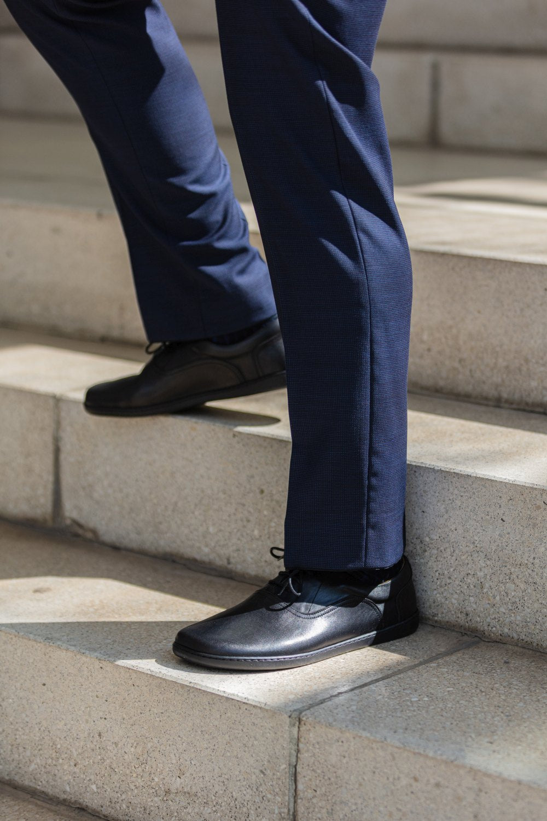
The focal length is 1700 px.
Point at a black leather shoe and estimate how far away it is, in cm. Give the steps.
Position in the image: (302, 622)
Edges: (173, 649), (414, 597)
Size in the image = sqrt((414 - 173)^2 + (649 - 597)^2) = 247 px
Actual size: about 28.5 cm
Depth = focal length * actual size / size in the image = 1700 * 28.5 / 247 = 196.2 cm
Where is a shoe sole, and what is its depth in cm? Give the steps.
Position in the image: (301, 657)
Edges: (175, 654), (417, 627)
Size in the image = sqrt((417 - 175)^2 + (654 - 627)^2) = 244 px
Actual size: about 28.0 cm
Depth = focal length * actual size / size in the image = 1700 * 28.0 / 244 = 195.1 cm
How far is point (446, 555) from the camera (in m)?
2.074
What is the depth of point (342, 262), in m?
1.876
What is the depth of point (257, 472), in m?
2.214
